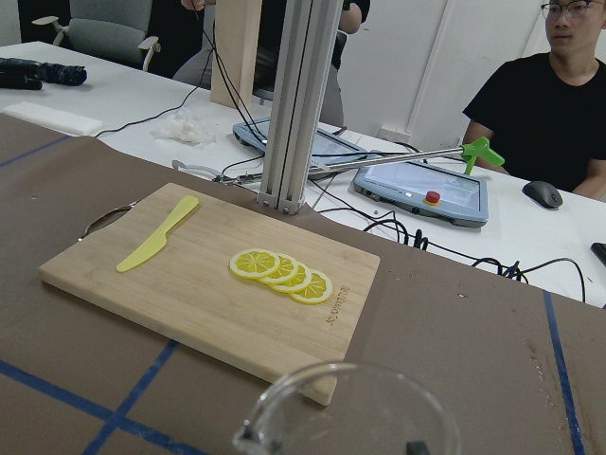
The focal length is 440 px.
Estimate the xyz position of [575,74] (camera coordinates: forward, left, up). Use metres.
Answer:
(1.383, -0.859, 0.480)

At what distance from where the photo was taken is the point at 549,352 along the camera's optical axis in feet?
1.693

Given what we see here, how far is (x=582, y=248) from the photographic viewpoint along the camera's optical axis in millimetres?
955

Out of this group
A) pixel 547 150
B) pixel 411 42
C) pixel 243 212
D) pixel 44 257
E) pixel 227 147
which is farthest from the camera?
pixel 411 42

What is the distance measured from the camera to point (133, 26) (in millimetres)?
2391

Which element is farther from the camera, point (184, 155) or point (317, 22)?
point (184, 155)

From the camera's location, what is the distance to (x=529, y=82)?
1.442m

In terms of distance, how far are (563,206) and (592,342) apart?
2.263ft

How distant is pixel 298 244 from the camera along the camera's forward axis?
580 millimetres

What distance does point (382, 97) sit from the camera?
246.5cm

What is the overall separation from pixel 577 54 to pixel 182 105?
1198mm

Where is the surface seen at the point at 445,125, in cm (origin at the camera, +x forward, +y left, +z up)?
(243.4, -78.5, 55.7)

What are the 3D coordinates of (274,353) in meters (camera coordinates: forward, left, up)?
(0.425, 0.029, -0.123)

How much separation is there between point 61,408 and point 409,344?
34.4 centimetres

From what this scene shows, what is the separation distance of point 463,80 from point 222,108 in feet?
5.011

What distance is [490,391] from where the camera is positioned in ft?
1.486

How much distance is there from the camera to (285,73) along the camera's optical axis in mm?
557

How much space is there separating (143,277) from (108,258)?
52mm

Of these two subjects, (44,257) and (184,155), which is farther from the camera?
(184,155)

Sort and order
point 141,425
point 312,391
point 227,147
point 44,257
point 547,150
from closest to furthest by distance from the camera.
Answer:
point 141,425
point 312,391
point 44,257
point 227,147
point 547,150

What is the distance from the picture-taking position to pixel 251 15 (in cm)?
119.7

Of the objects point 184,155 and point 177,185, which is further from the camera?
point 184,155

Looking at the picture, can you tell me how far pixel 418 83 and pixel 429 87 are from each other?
0.195 ft
